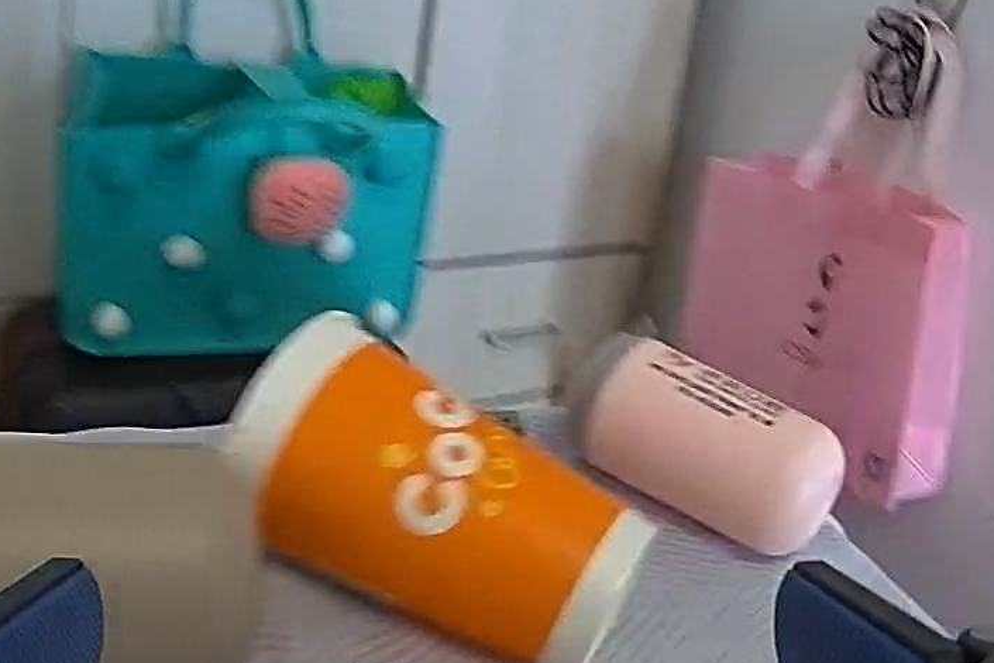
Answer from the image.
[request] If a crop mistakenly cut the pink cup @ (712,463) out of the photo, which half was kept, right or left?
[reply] Left.
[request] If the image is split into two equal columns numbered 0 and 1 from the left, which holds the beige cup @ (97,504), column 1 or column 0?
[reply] Column 0.
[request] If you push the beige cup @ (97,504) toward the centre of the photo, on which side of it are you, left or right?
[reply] Left.
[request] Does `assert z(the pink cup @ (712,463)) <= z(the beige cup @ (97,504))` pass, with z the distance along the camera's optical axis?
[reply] No.
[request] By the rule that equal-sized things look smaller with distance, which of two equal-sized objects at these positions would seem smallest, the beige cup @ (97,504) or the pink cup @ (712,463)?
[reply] The pink cup.
